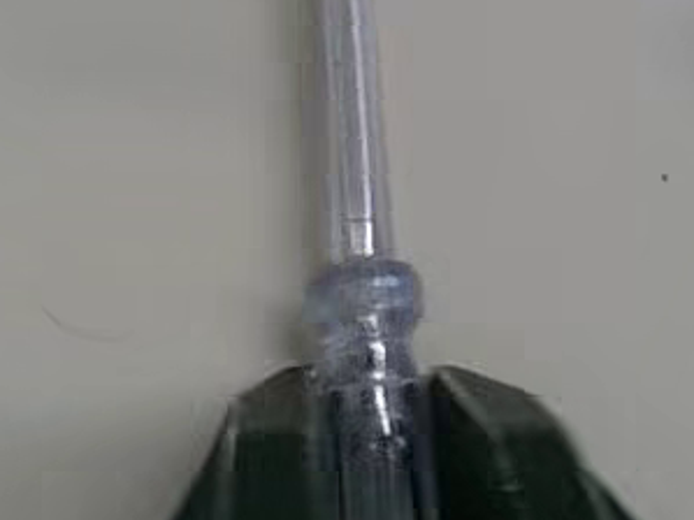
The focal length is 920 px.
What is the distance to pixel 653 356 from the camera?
96mm

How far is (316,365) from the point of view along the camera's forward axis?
0.314 ft

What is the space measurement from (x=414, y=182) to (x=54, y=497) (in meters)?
0.051

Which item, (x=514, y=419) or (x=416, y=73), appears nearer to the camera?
(x=514, y=419)

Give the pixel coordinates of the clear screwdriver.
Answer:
(358, 152)

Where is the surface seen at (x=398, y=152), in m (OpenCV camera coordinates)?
(0.006, -0.012, 0.103)

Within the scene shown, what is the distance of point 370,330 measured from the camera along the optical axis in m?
0.094

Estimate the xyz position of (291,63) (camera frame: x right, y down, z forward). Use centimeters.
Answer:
(-0.6, -2.2, 10.6)

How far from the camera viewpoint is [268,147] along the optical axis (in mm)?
103

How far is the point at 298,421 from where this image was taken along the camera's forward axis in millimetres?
83

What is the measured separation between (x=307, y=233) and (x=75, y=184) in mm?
26

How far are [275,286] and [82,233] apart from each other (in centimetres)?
2.2

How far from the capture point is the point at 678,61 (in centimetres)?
10.6

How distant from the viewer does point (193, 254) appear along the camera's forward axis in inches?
3.92

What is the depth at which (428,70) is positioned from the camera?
0.105 m

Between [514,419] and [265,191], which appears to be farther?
[265,191]
